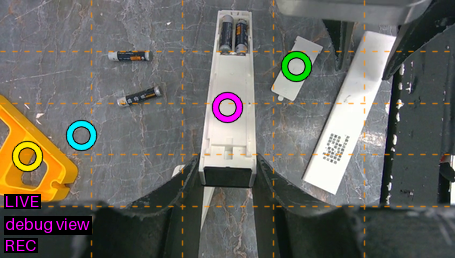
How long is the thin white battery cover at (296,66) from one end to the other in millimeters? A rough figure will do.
Maybe 65 millimeters.
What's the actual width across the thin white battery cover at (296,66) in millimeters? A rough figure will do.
24 millimeters
